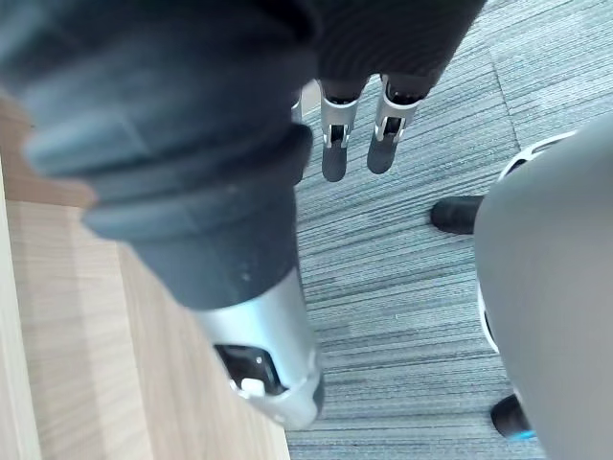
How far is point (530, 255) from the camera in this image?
15.4 centimetres

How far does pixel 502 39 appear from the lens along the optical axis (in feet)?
1.665

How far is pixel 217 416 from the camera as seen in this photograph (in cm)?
65.6

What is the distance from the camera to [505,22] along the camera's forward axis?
1.660 feet

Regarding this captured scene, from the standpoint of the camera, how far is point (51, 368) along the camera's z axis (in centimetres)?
58.9

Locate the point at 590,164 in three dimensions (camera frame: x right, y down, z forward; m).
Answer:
(0.136, -0.036, 0.133)

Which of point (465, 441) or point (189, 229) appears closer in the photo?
point (189, 229)

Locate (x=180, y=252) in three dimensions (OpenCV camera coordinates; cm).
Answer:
(-2.6, 0.3, 6.4)

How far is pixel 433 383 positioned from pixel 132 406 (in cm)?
70.1

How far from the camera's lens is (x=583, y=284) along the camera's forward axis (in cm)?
12.9

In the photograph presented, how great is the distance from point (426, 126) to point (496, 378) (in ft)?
1.564

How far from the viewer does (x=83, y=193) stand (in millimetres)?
670

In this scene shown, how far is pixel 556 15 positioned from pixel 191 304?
733 millimetres

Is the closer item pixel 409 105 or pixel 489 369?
pixel 409 105

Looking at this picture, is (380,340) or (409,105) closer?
(409,105)

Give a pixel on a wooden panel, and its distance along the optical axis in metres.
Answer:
(57, 317), 0.625 metres

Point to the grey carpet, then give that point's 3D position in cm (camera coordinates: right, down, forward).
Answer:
[402, 269], at (20.6, 5.7, 57.3)

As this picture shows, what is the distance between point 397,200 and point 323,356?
36.8 cm

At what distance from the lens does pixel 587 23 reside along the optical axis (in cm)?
45.7
